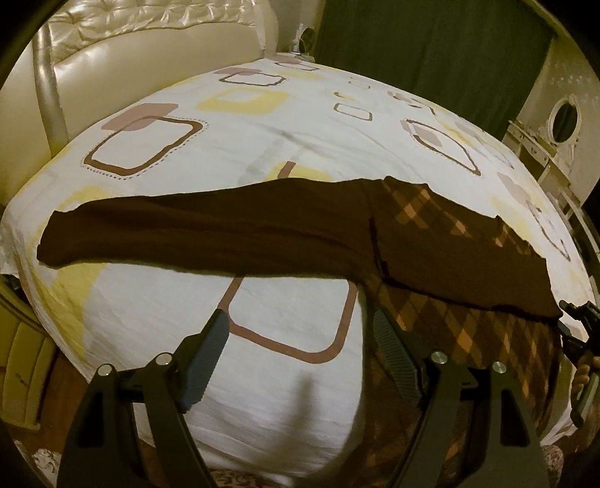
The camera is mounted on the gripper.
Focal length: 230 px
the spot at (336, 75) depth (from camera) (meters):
0.93
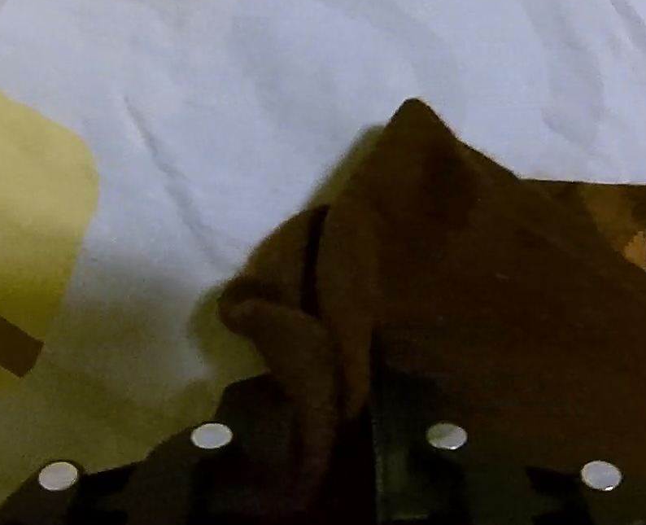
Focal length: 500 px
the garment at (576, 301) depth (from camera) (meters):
0.13
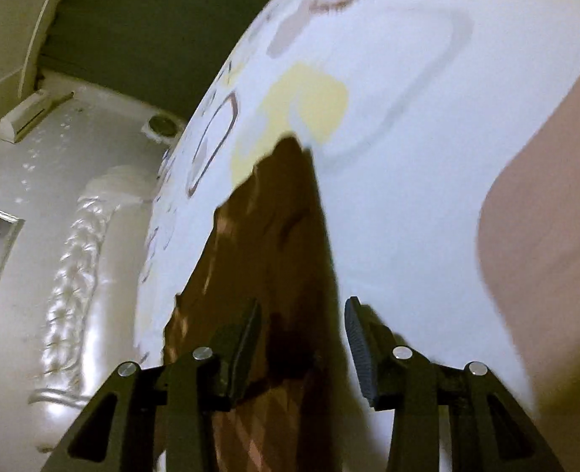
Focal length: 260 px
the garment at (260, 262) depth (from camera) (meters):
0.19
